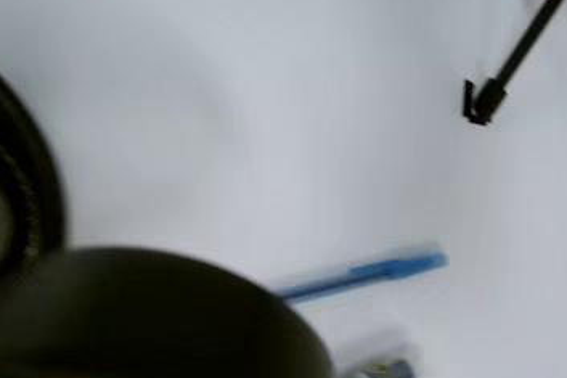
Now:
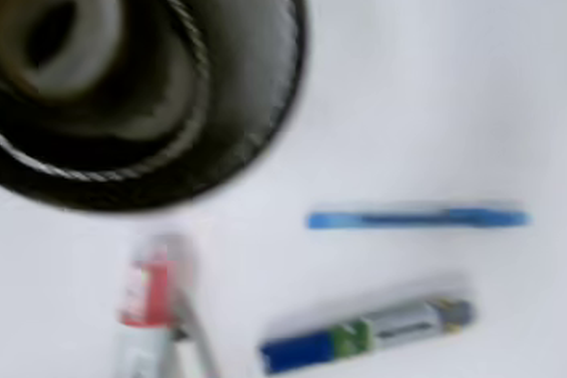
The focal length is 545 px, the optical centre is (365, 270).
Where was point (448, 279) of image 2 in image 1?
[380, 338]
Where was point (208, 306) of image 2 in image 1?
out of view
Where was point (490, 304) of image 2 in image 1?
[432, 352]
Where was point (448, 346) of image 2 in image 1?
out of view
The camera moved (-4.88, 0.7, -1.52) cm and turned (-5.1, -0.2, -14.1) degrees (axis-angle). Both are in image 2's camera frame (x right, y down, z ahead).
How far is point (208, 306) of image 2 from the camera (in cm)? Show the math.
Same point in image 1: out of view, so can't triangulate
Estimated depth ≈ 25.9 cm
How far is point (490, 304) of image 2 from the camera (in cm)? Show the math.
Same point in image 1: (432, 352)
Lens distortion: small
Without the rotation = (432, 352) rotated by (5.1, 0.2, 14.1) degrees = (417, 317)
Shift in x = 417 - 490 = -73 px
Pixels from centre = 417 - 365 = 52 px
Depth = (focal length × move right - pixels from centre × move ahead) / shift = (545 × (-4.88) - 52 × (-1.52)) / (-73) = (-2659.6 - (-79.04)) / (-73) = -2580.56 / (-73) = 35.4 cm
